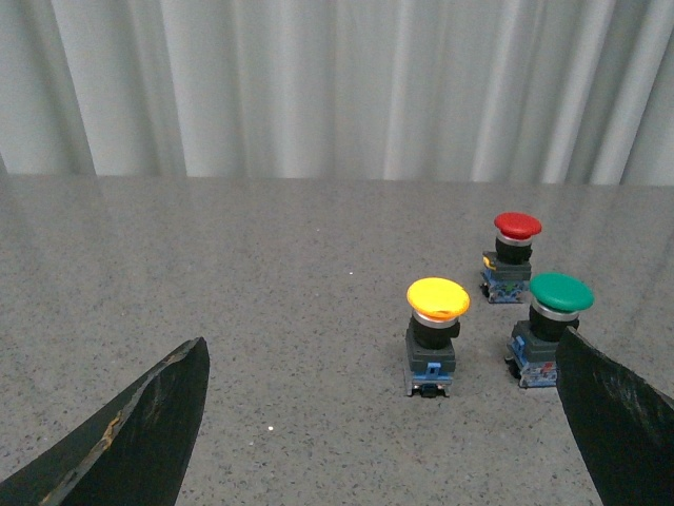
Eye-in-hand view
Give me the side offset to the red button at column 516, row 226, measured from the fingertips. Report lengths in cm. Round it. Digits only. Use signs: + is right.
+14
Is the yellow button at column 438, row 299 left or right of the gripper, and by how much? Report lengths in cm. Round it. Digits only. Positive means right.
+5
How far is the green button at column 560, row 292 laterally from where the fingertips are? Report lengths in cm. Round it. Digits only. Count right as positive.
+13
How far into the scene is the red button at column 516, row 226, counting from the camera? Report lengths in cm. Round it. Digits only.
35
